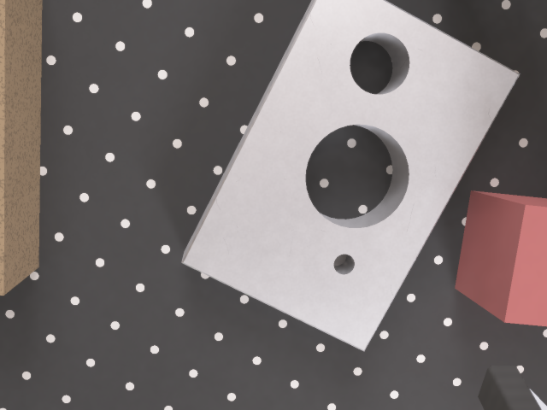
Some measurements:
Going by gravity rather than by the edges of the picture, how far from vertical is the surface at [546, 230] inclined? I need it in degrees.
90°.
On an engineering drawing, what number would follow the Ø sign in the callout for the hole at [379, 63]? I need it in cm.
1.7cm.
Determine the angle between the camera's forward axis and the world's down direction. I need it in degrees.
10°.
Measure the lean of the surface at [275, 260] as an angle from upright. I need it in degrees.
90°.
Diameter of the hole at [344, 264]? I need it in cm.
0.6cm.
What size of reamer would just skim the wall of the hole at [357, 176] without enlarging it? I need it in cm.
3.1cm.
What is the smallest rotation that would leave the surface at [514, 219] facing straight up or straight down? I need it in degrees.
90°.
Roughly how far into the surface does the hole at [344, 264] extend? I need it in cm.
1.1cm.
